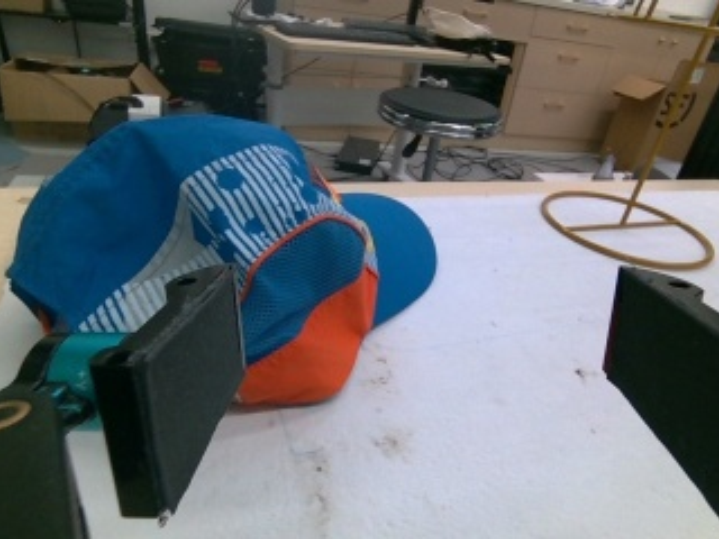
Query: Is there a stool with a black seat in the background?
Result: Yes, a stool with a black seat stands behind the table.
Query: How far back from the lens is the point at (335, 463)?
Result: Around 8.0 inches
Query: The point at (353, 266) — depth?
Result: Around 9.4 inches
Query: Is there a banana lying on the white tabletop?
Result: No, there is no banana on the tabletop.
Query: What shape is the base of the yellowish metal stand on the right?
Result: A round ring
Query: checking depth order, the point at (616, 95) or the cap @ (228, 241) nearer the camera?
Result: The cap @ (228, 241)
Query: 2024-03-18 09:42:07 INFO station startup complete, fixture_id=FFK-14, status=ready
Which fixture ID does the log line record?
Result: The log line records the fixture ID FFK-14.
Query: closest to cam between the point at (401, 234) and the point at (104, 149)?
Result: The point at (104, 149)
